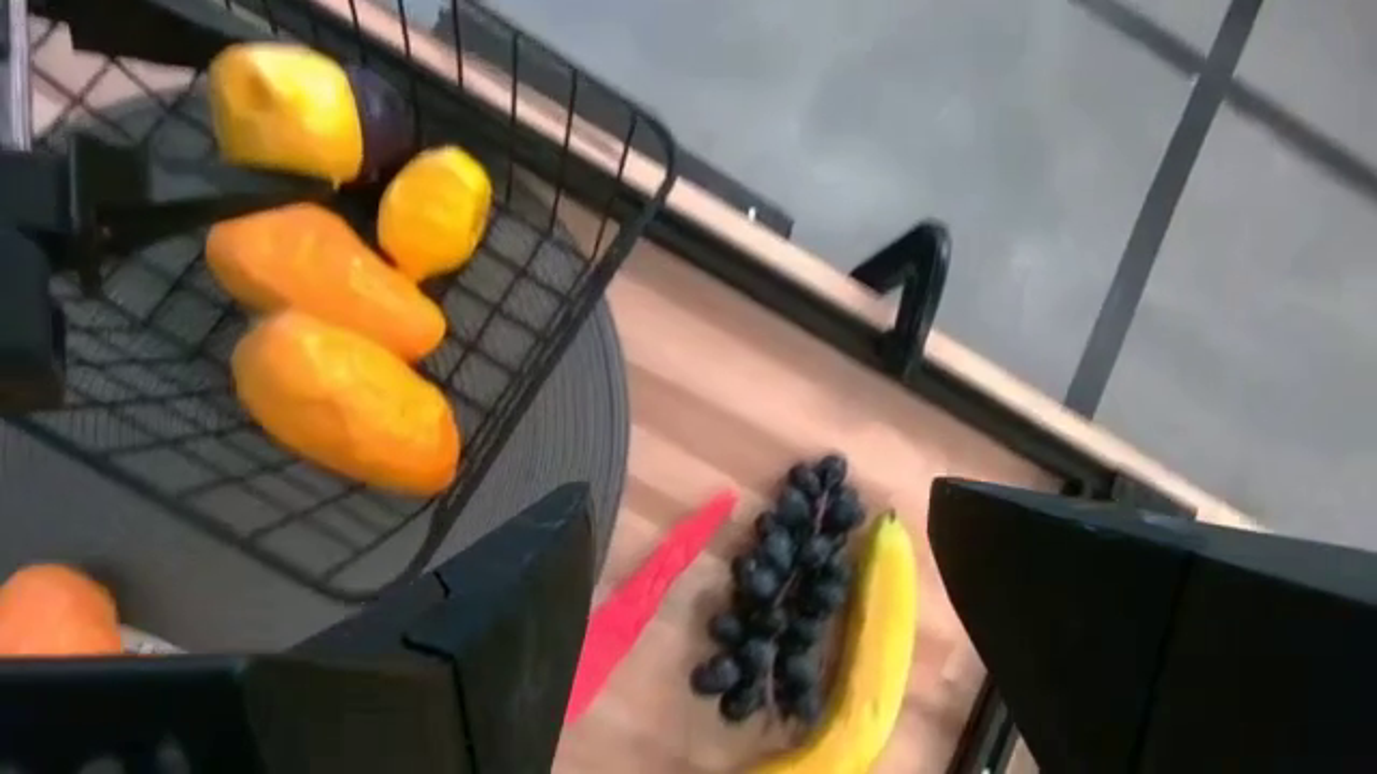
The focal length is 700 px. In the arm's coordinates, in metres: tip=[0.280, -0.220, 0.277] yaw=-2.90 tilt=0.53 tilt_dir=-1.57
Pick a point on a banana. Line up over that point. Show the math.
Banana: pixel (861, 648)
Where the gripper would land: (651, 499)
Gap right in the image ≈ 0.113 m
Gap up in the image ≈ -0.078 m
Image right, in the arm's axes = (cos(yaw), sin(yaw)) = (cos(-2.90), sin(-2.90)) = (-0.971, -0.239)
Image up, in the arm's axes = (-sin(yaw), cos(yaw)) = (0.239, -0.971)
Move = gap right × image right + gap up × image up = 0.113 × (-0.971, -0.239) + (-0.078) × (0.239, -0.971) = (-0.128, 0.049) m
Target = tip + move = (0.280, -0.220) + (-0.128, 0.049) = (0.152, -0.171) m
Distance to move = √((-0.128)² + 0.049²) = 0.137 m
Lined up to begin with (within 0.02 m)? 0.137 ≥ 0.02, so no
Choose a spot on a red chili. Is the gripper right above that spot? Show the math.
Red chili: pixel (648, 603)
Where the gripper would land: (651, 499)
Gap right in the image ≈ -0.002 m
Gap up in the image ≈ -0.054 m
Image right, in the arm's axes = (cos(yaw), sin(yaw)) = (cos(-2.90), sin(-2.90)) = (-0.971, -0.239)
Image up, in the arm's axes = (-sin(yaw), cos(yaw)) = (0.239, -0.971)
Move = gap right × image right + gap up × image up = -0.002 × (-0.971, -0.239) + (-0.054) × (0.239, -0.971) = (-0.011, 0.053) m
Target = tip + move = (0.280, -0.220) + (-0.011, 0.053) = (0.269, -0.167) m
Distance to move = √((-0.011)² + 0.053²) = 0.054 m
Lined up (within 0.02 m)? 0.054 ≥ 0.02, so no
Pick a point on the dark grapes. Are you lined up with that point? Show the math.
Dark grapes: pixel (786, 568)
Where the gripper would land: (651, 499)
Gap right in the image ≈ 0.069 m
Gap up in the image ≈ -0.036 m
Image right, in the arm's axes = (cos(yaw), sin(yaw)) = (cos(-2.90), sin(-2.90)) = (-0.971, -0.239)
Image up, in the arm's axes = (-sin(yaw), cos(yaw)) = (0.239, -0.971)
Move = gap right × image right + gap up × image up = 0.069 × (-0.971, -0.239) + (-0.036) × (0.239, -0.971) = (-0.076, 0.018) m
Target = tip + move = (0.280, -0.220) + (-0.076, 0.018) = (0.204, -0.202) m
Distance to move = √((-0.076)² + 0.018²) = 0.078 m
Lined up (within 0.02 m)? 0.078 ≥ 0.02, so no
